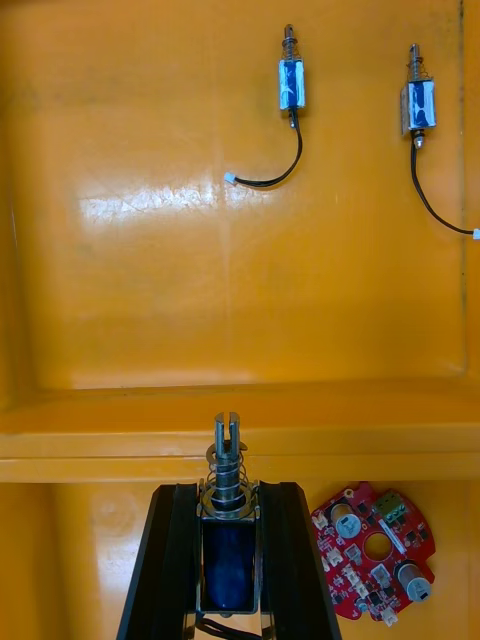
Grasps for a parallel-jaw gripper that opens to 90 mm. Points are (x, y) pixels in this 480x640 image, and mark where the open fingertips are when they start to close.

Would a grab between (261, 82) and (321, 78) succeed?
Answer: Yes

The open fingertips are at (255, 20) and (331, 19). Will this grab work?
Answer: No

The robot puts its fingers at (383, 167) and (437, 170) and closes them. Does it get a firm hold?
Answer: No

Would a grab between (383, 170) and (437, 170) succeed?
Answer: No

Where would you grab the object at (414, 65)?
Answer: [[383, 101], [447, 96]]

